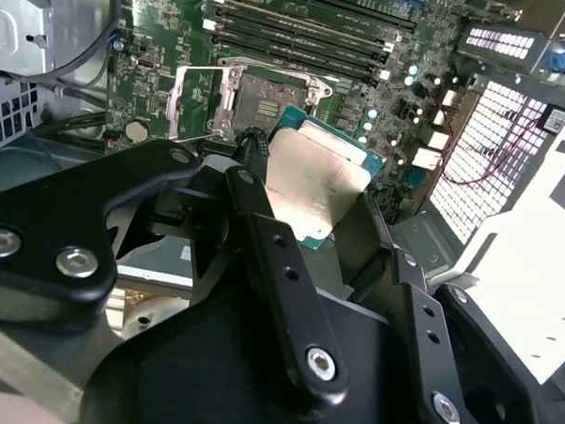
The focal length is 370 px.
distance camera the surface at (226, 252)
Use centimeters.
That's 9.6 centimeters.
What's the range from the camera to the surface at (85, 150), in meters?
Roughly 0.369 meters.
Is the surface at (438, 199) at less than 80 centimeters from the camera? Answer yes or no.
Yes
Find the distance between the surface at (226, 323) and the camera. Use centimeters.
Close to 7.1 centimeters.
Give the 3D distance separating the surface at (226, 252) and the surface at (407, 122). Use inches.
That's roughly 11.7 inches.
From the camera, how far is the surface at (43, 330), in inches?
Roughly 2.5 inches from the viewpoint.
